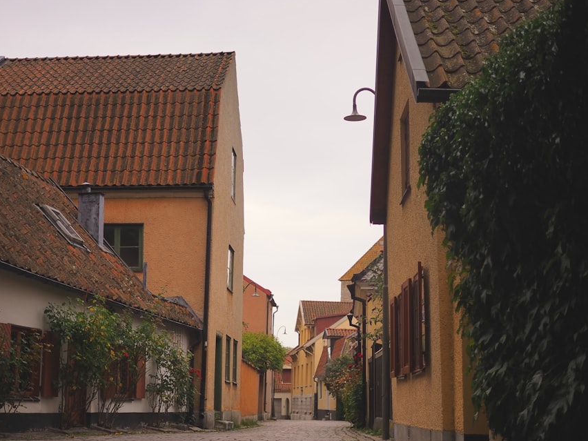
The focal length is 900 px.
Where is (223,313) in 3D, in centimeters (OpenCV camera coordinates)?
(-194, 258, 2476)

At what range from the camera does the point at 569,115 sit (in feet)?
19.5

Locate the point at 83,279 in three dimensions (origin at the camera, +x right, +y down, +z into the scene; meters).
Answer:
(-3.76, 1.06, 15.90)

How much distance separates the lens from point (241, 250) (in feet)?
93.7

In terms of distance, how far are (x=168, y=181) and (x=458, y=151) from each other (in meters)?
15.8

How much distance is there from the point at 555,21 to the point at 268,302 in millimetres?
45191

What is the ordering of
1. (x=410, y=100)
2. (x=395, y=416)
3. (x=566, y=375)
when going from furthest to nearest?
1. (x=395, y=416)
2. (x=410, y=100)
3. (x=566, y=375)

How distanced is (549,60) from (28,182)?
48.5 ft

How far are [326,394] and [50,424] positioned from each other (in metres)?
51.4

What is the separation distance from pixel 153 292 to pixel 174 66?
780cm

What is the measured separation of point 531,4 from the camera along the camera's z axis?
1154 cm

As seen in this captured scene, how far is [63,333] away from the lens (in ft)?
47.0

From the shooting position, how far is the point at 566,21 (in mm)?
5882

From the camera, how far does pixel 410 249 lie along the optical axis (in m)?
12.9

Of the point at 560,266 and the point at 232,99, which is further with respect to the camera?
the point at 232,99

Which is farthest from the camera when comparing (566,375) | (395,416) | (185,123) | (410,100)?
(185,123)

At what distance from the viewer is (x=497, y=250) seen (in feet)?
22.2

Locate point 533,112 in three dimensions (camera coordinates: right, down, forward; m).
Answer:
(1.67, -0.75, 6.27)

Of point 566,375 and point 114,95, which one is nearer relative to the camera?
point 566,375

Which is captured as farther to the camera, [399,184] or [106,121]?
[106,121]

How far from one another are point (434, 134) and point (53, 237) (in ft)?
34.6

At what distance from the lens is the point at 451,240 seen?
7.43 m

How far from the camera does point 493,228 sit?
6634mm
